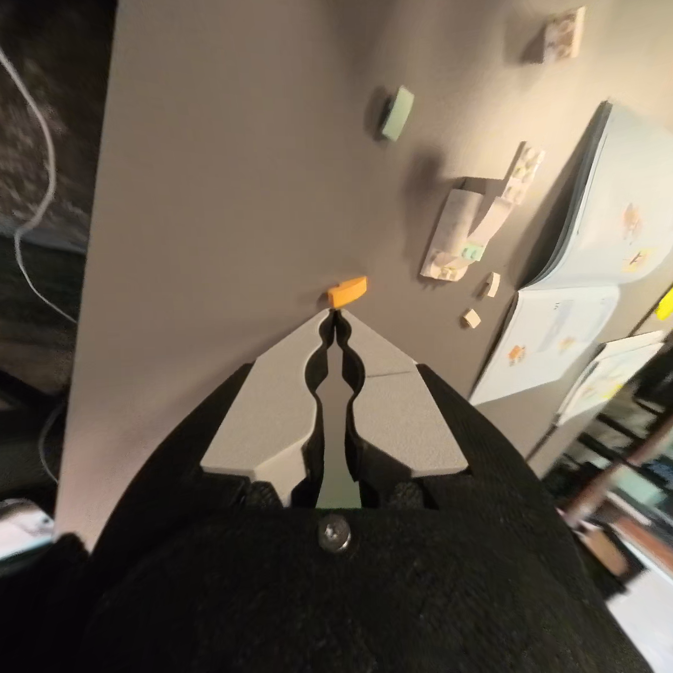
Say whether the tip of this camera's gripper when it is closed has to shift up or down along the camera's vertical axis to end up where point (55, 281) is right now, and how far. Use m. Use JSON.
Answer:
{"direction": "up", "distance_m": 0.104}

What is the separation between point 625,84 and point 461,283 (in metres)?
0.149

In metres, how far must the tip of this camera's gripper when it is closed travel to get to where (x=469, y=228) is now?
0.086

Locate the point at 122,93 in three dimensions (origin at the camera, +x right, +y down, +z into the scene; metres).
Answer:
(-0.066, -0.075, 0.087)

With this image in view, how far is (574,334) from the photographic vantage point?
0.990 ft

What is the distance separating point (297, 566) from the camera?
0.046 meters

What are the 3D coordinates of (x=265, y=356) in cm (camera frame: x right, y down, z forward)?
(-2.5, 0.7, 10.0)

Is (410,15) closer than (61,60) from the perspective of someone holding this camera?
Yes

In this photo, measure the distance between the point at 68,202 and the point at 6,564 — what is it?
2.041 ft

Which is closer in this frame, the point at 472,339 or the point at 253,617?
the point at 253,617

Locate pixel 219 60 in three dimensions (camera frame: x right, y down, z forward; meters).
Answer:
(-0.038, -0.091, 0.093)

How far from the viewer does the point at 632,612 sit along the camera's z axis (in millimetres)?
4327

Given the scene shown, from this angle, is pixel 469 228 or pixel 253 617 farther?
pixel 469 228

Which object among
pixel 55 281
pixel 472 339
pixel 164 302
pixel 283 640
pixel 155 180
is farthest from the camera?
pixel 55 281

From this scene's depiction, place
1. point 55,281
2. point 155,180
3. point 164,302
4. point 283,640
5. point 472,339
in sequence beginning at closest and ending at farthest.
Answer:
point 283,640
point 155,180
point 164,302
point 472,339
point 55,281

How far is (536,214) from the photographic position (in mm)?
196

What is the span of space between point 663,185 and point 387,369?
0.308 meters

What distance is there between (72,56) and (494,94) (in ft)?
0.665

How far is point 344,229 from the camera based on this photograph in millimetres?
141

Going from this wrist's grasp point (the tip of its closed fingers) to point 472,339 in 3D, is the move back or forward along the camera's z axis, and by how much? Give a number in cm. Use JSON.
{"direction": "forward", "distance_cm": 8.4}

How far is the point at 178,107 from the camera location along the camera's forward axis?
9.4 cm

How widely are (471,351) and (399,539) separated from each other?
22.5cm

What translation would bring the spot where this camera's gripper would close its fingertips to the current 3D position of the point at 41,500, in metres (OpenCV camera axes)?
(-0.424, 0.249, 0.252)

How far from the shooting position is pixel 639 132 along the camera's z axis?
0.192 m

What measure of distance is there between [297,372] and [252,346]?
0.067m

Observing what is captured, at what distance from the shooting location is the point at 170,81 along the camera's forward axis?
90mm

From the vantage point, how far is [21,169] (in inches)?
5.99
